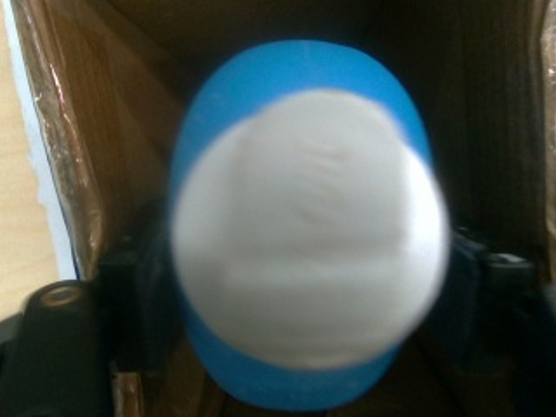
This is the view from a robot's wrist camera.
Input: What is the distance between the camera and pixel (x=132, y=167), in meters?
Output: 0.092 meters
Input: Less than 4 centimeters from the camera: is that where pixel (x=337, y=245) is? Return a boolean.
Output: false
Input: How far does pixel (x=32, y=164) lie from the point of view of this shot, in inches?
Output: 10.1 inches
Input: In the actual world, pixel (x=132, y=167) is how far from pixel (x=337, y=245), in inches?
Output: 2.2 inches
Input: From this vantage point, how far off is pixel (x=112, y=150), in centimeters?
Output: 9.7 centimeters
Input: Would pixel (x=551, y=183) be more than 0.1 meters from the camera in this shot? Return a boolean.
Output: false
